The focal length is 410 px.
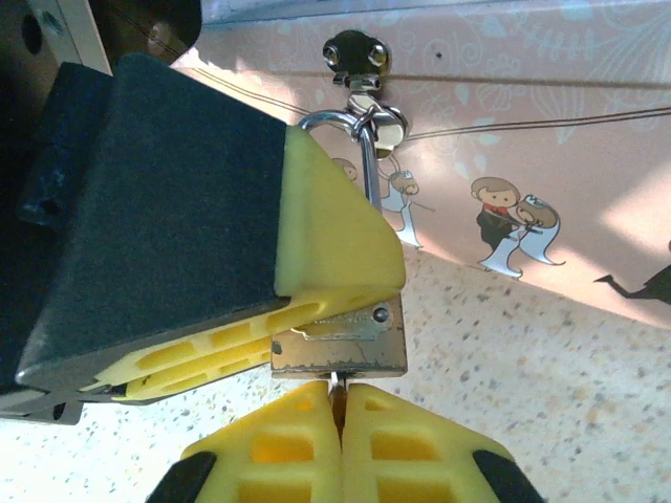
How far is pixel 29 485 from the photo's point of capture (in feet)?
0.630

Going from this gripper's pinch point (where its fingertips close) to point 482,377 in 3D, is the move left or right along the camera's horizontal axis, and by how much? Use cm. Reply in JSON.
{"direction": "right", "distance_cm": 5.2}

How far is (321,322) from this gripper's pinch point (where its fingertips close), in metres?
0.021

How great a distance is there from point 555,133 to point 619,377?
0.088m

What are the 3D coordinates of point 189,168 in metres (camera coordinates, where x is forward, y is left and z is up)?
(0.069, 0.025, 0.015)

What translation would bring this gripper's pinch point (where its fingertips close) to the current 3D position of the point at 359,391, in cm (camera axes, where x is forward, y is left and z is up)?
(-0.7, -0.3, 0.6)

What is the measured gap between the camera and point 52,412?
98 mm

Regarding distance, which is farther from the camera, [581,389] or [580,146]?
[581,389]

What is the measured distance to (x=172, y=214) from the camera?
0.065 meters

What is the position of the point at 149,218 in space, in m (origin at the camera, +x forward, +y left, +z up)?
(0.064, 0.029, 0.006)

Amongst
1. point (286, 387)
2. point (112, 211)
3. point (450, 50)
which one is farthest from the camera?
point (286, 387)

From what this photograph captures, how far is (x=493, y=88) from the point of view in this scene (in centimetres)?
9.8

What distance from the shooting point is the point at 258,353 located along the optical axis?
0.305ft

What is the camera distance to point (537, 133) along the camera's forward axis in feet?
0.333

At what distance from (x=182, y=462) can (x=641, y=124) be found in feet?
0.355

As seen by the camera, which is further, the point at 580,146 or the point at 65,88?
the point at 580,146

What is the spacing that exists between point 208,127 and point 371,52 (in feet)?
0.183

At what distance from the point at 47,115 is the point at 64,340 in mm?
42

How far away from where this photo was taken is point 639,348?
0.136 metres

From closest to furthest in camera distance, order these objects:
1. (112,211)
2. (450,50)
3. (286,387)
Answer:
(112,211) → (450,50) → (286,387)

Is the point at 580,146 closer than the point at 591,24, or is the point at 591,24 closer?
the point at 591,24

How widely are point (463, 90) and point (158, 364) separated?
0.092 meters

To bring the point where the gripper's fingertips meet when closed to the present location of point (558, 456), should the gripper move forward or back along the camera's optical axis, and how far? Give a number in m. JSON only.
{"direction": "forward", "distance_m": 0.034}

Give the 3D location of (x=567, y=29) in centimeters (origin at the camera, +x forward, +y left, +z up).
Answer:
(7.9, -4.5, 4.4)

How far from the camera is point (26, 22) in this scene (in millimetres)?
74

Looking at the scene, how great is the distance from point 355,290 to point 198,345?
0.030 m

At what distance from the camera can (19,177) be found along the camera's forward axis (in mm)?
69
